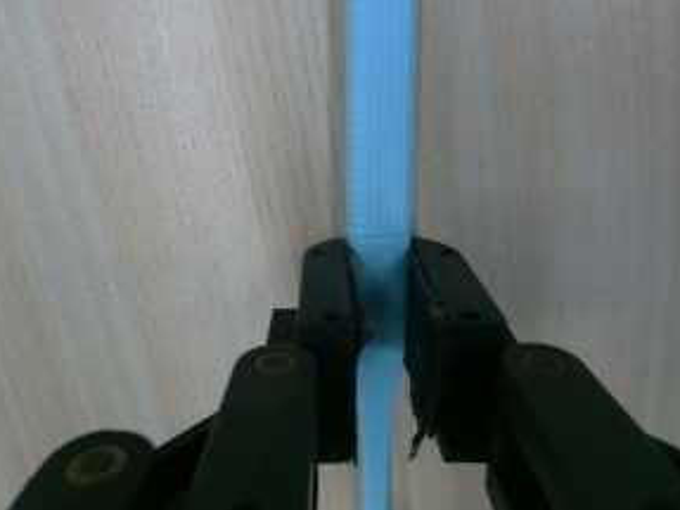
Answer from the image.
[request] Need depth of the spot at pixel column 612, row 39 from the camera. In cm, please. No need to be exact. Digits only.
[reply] 10
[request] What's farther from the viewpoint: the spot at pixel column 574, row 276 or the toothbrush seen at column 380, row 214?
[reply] spot at pixel column 574, row 276
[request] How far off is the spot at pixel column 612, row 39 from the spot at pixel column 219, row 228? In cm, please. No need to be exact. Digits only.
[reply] 9
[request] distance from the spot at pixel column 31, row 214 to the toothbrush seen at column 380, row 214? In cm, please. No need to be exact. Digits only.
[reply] 7
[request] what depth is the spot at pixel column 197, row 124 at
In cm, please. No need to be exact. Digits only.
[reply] 10
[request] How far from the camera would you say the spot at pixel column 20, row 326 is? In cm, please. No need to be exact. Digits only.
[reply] 11
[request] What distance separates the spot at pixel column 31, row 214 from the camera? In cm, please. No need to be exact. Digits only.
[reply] 11
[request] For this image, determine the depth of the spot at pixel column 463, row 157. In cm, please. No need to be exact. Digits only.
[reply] 10
